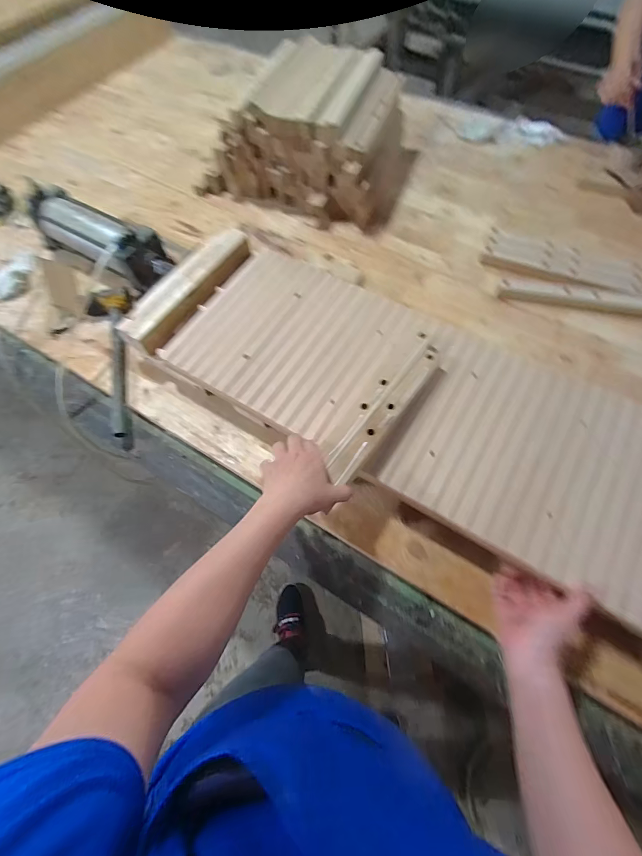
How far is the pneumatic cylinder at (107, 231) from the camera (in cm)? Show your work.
Endpoints: (27, 198), (169, 272)
Real size ≈ 33.9 cm
Size in the image = sqrt((169 - 27)^2 + (272 - 198)^2) = 160 px
Focal length ≈ 380 px
Depth = focal length * real size / size in the image = 380 * 33.9 / 160 = 80.5 cm
